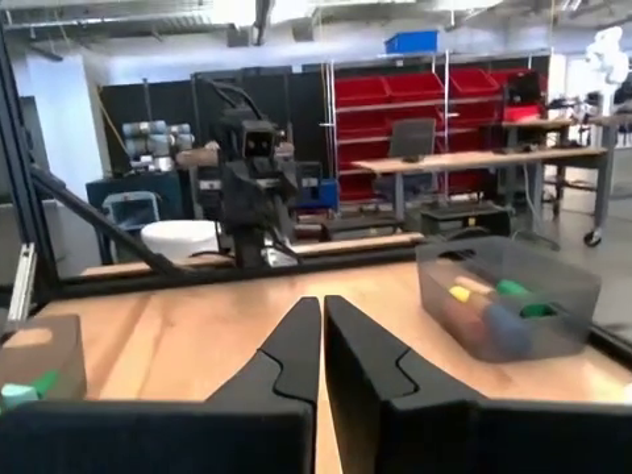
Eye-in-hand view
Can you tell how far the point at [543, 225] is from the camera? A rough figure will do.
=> Approximately 412 centimeters.
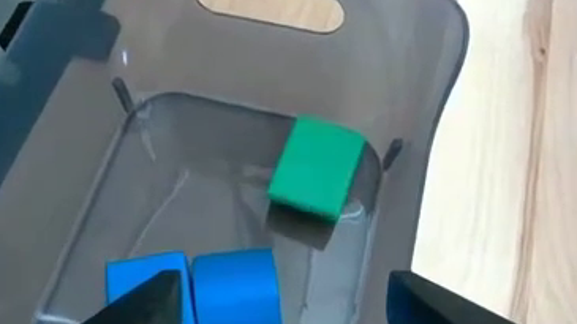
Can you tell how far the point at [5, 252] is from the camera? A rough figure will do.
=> Approximately 20 centimeters.
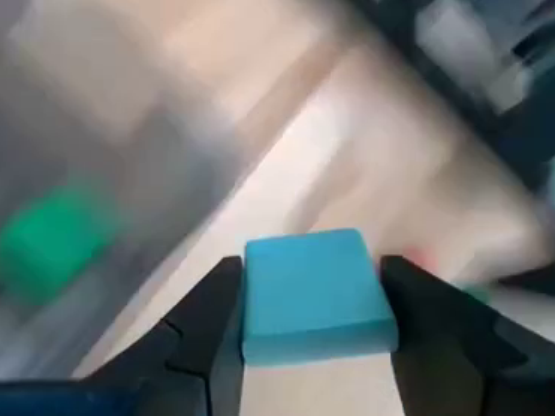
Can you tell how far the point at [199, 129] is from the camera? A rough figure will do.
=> Approximately 27 centimeters.
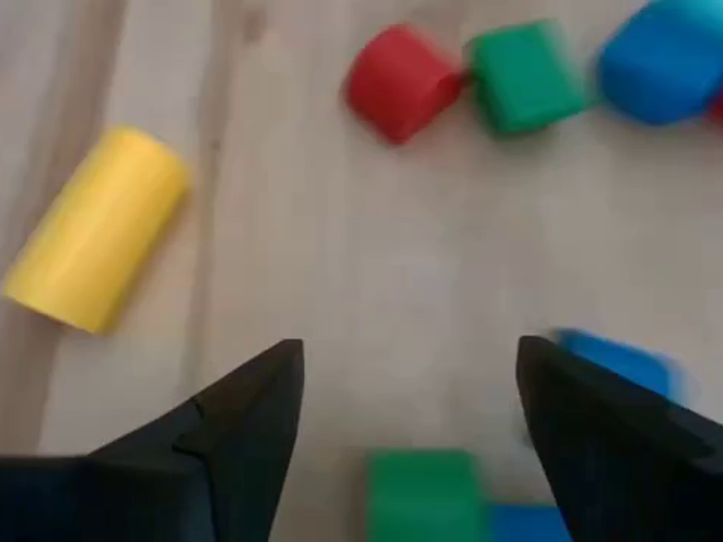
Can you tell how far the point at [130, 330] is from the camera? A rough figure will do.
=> Approximately 16 centimeters.
